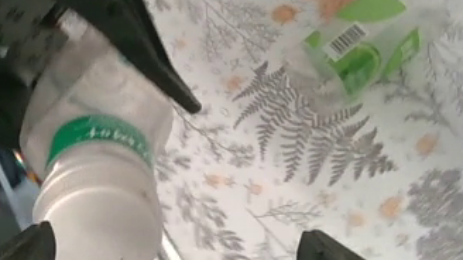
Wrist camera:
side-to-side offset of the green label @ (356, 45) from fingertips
About 13.5 centimetres right, I think.
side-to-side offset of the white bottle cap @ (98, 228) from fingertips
About 2.4 centimetres left, I think.
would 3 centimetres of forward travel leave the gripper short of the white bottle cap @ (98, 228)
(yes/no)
no
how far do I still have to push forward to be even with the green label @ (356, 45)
Estimated 26.8 centimetres.
